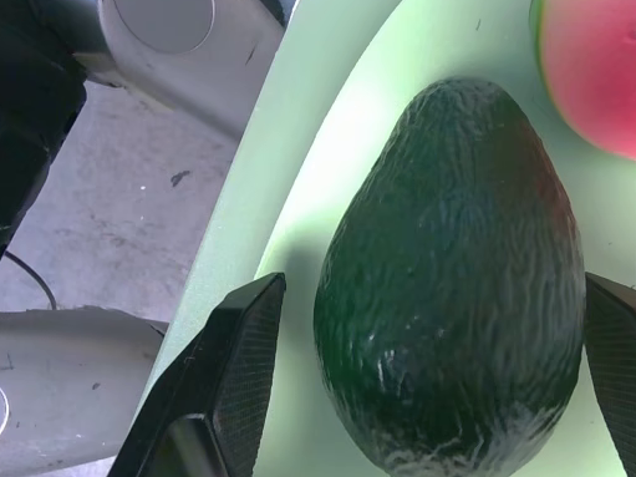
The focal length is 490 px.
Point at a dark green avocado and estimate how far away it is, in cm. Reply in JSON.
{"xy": [449, 280], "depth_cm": 9.3}
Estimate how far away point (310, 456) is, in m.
0.138
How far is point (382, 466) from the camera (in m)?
0.101
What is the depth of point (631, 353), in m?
0.099
